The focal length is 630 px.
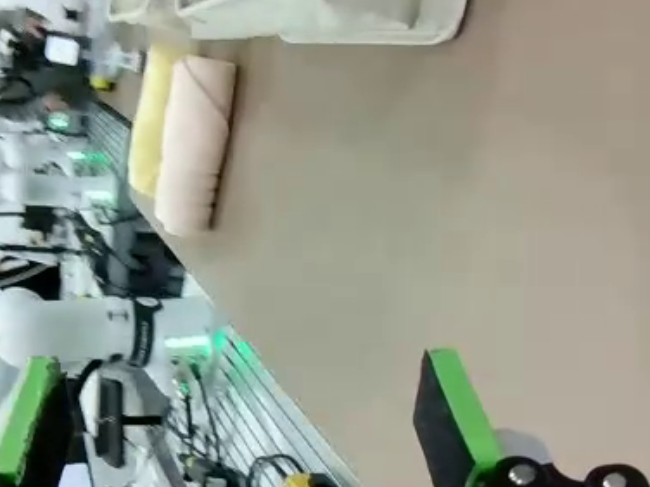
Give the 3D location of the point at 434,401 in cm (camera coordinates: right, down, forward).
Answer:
(2.4, 3.3, 12.8)

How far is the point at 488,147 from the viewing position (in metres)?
0.367

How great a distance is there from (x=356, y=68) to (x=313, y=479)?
20.34 inches

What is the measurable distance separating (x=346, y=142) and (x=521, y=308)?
0.738 ft

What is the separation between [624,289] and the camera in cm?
27.8

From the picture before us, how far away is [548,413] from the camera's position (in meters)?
0.310

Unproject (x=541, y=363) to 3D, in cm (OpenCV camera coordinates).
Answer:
(11.7, 6.4, 31.9)

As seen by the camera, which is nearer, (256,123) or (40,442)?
(40,442)

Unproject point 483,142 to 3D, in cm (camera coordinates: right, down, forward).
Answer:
(9.7, -6.0, 37.1)

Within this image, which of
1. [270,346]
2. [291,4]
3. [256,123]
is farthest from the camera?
[256,123]

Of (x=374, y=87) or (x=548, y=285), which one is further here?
(x=374, y=87)

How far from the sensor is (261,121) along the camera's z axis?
65.6 centimetres

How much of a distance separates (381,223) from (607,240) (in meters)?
0.196

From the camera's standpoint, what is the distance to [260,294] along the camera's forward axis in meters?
0.628

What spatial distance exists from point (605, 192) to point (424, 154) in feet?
0.497

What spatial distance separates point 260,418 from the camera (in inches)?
37.44

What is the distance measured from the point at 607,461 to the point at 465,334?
0.406 ft

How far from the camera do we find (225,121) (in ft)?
2.349

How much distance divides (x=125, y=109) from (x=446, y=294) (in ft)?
6.871

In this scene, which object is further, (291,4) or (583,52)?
(291,4)

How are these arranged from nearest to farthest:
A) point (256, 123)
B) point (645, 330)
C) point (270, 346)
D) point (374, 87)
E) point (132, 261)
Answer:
point (645, 330), point (374, 87), point (270, 346), point (256, 123), point (132, 261)

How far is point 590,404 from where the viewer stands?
0.945ft

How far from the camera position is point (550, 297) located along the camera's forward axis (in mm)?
319
